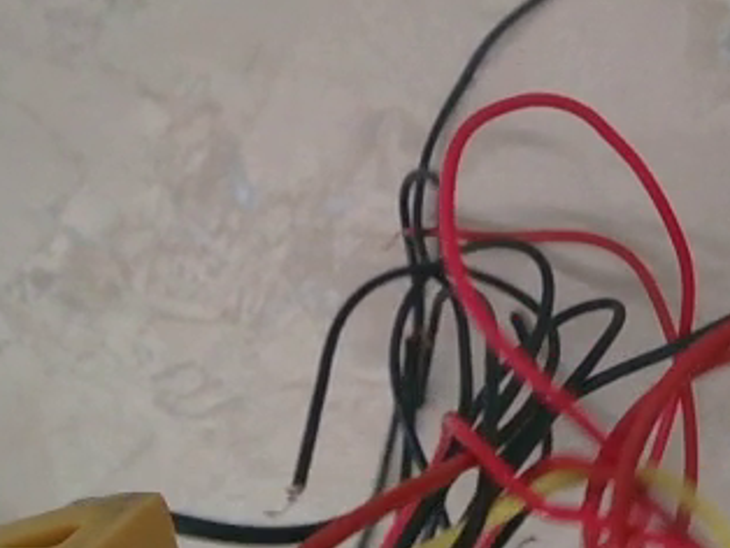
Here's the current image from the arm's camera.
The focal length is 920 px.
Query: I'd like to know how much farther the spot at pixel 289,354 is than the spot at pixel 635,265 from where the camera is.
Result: 8.3 centimeters
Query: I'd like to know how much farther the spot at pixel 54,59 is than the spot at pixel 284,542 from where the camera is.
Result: 14.5 centimeters
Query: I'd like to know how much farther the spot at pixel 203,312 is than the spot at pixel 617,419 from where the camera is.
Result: 11.8 centimeters
